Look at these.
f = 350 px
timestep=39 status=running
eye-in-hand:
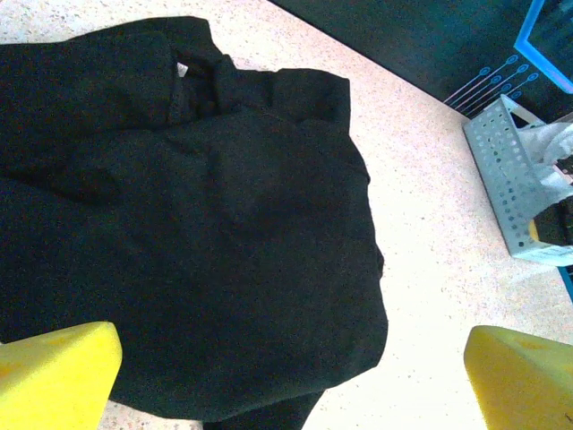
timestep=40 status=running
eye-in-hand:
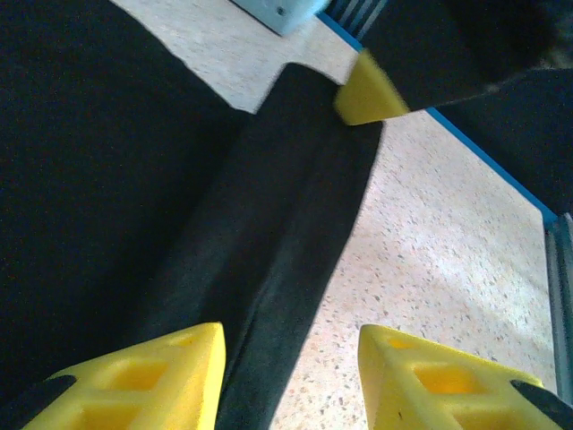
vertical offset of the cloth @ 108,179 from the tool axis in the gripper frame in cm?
up by 0.8 centimeters
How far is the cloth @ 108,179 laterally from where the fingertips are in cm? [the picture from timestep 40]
left by 9.4 centimeters
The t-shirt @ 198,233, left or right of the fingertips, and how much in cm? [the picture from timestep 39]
left by 5.1 centimeters
